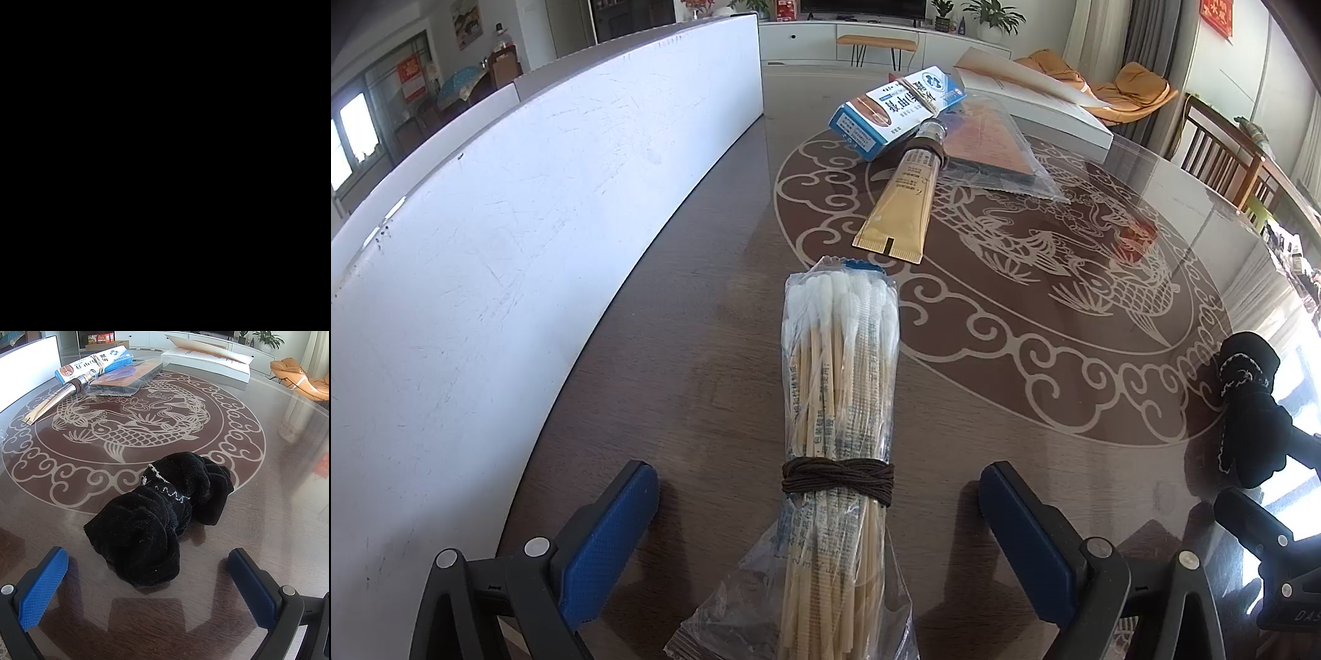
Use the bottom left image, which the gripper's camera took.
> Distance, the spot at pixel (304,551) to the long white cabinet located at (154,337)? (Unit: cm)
307.9 centimetres
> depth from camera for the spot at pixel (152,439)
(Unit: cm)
17.8 centimetres
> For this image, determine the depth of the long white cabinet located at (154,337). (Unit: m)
2.075 metres
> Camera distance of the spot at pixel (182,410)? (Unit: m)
0.218 metres
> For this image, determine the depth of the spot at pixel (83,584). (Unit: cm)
9.8 centimetres
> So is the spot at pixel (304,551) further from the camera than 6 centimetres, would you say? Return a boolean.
True
